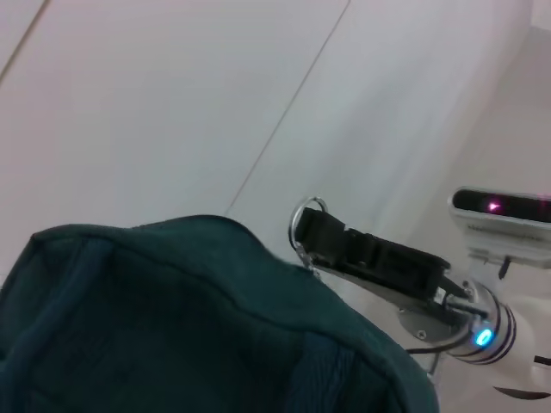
further back: point (466,70) or point (529,114)	Point (529,114)
point (88,63) distance from lens	0.431 metres
point (484,181) camera depth	1.642 metres
depth of point (12,231)	0.449 metres
